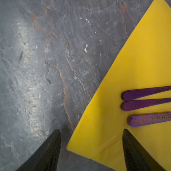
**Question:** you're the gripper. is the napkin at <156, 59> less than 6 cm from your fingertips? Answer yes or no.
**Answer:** No.

